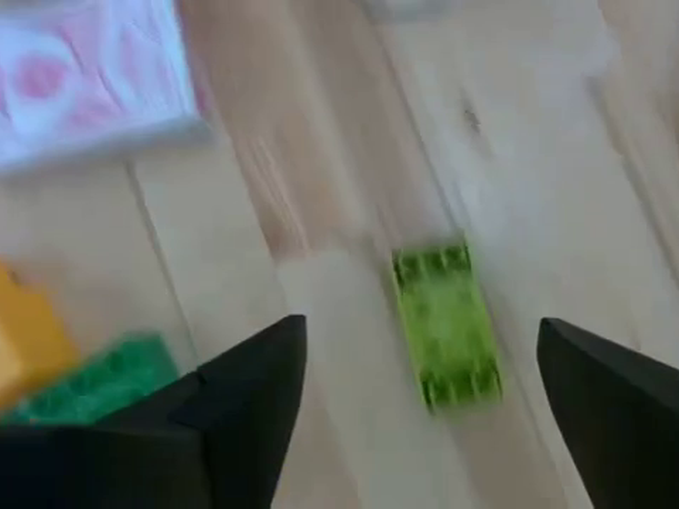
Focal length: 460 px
<question>From this vantage point, how far off is the darker green brick at (91, 382) (centimeters)? A rough figure will do.</question>
<answer>18cm, roughly.</answer>
<question>Now find how far the darker green brick at (91, 382) is from the white-and-red card at (71, 77). Use centimeters. A rough figure will do.</question>
<answer>Approximately 12cm.</answer>
<question>Estimate the real-world distance between the surface at (217, 116) and the small light-green brick at (447, 328). Use centimeters. A rough figure will do.</question>
<answer>Best guess: 14cm.</answer>
<question>Depth of the white-and-red card at (71, 77) from the viewer (centimeters)? A rough figure will do.</question>
<answer>I'd say 20cm.</answer>
<question>What's the camera depth reading for the small light-green brick at (447, 328) (centimeters)? A rough figure will do.</question>
<answer>Looks like 18cm.</answer>
<question>Please report the distance between the lens and the surface at (294, 208). Use centimeters. A rough figure will do.</question>
<answer>Around 20cm.</answer>
<question>How far is the surface at (508, 50) from where the picture was taken (centimeters)? A rough figure will do.</question>
<answer>It's about 20cm away.</answer>
